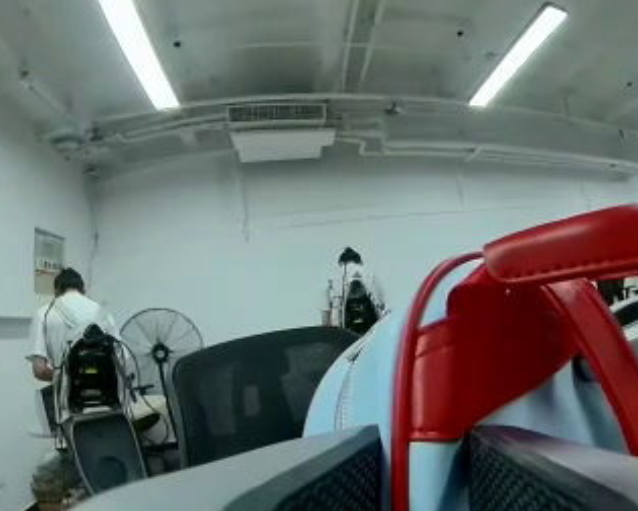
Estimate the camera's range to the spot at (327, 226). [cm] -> 349.3 centimeters
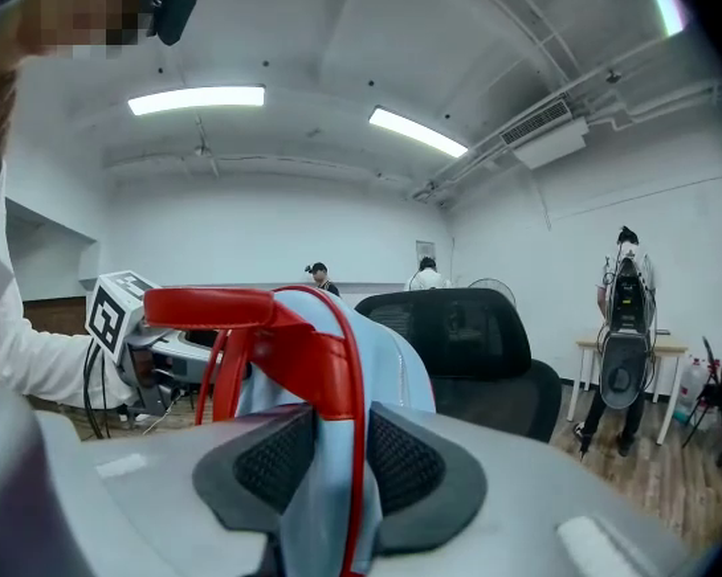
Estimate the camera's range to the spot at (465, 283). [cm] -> 354.7 centimeters
